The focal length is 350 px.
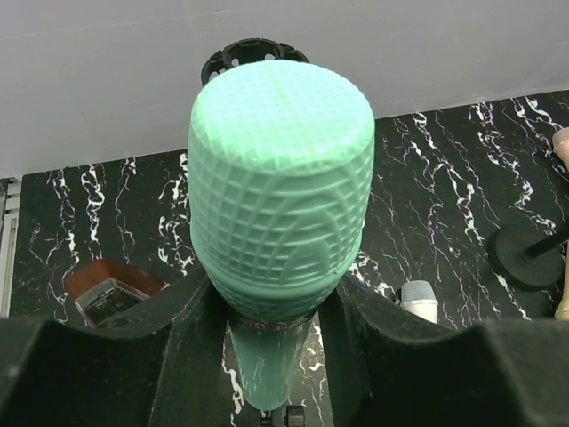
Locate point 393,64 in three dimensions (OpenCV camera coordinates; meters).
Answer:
(0.191, -0.250, 0.571)

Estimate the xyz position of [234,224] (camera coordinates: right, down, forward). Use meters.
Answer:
(-0.009, 0.002, 0.071)

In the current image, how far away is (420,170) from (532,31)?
0.291 meters

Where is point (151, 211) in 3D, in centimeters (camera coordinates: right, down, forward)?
(-20.4, -0.8, 56.0)

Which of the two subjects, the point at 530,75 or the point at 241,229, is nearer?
the point at 241,229

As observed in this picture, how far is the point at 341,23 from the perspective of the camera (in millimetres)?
484

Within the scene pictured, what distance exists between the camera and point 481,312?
50.9 cm

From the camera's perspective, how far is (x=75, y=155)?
0.575 metres

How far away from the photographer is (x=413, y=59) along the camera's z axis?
572mm

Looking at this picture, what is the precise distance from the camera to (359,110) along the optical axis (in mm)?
72

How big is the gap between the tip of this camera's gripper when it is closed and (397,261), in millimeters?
437

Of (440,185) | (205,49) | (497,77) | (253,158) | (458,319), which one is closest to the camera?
(253,158)

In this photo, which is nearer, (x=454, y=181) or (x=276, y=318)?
(x=276, y=318)

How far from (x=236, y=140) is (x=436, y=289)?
1.756 ft

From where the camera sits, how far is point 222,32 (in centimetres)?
45.4

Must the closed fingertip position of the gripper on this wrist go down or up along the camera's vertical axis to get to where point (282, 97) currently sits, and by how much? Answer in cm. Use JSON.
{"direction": "up", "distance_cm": 4.3}

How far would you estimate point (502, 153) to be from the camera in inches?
25.48

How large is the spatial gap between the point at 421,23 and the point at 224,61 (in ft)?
1.232

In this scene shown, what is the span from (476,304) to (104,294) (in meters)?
0.499

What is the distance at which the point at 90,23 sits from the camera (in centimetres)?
40.5

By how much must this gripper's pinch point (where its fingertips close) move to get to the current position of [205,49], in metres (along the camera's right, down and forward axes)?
(-0.096, -0.245, 0.321)

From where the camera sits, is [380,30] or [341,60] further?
[341,60]

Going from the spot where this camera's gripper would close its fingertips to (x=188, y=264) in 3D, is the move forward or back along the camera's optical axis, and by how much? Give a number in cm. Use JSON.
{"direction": "forward", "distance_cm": 37.4}

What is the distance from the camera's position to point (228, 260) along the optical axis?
0.079m

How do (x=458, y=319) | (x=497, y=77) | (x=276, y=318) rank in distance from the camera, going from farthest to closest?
(x=497, y=77) > (x=458, y=319) > (x=276, y=318)

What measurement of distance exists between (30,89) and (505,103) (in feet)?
2.746

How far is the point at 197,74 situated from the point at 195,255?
0.267 m
